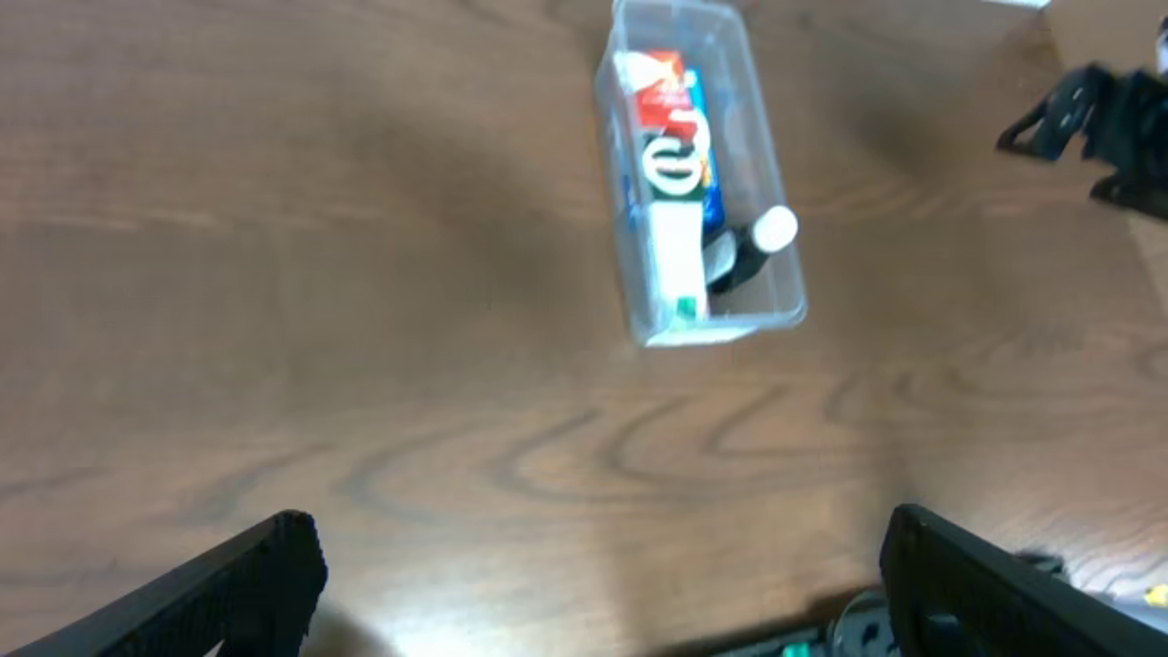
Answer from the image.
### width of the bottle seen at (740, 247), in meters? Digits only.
0.042

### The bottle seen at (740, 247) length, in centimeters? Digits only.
9.0

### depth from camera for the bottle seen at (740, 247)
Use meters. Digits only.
0.513

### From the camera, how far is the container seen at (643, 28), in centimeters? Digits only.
54.7

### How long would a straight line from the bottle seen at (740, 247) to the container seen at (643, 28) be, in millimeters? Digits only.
226

